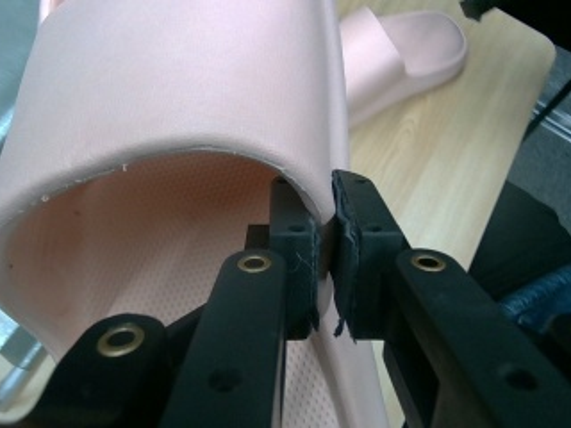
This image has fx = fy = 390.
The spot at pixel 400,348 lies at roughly 78 millimetres from the camera.
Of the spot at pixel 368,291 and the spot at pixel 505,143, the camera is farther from the spot at pixel 505,143.
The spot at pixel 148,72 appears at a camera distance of 95 millimetres.
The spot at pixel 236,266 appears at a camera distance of 77 millimetres.
